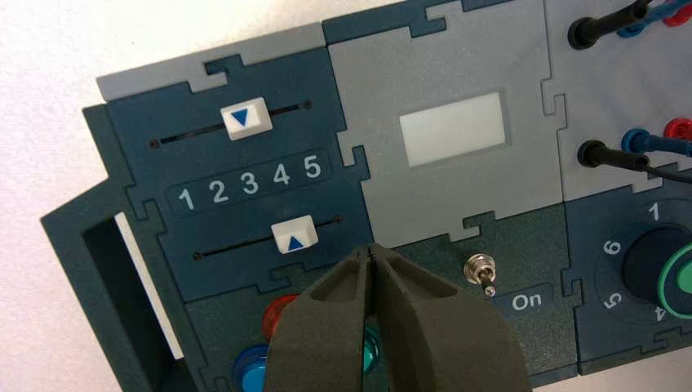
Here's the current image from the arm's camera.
The top slider @ 246,118 sits 5.6 inches from the camera.
The camera is separated from the metal switch @ 481,270 by 7.0 inches.
From the lens, the printed numbers @ 250,182 is about 6.5 inches away.
Relative to the camera, the point at 121,220 sits at a depth of 7.7 inches.
From the lens, the point at 517,182 is about 6.9 inches away.
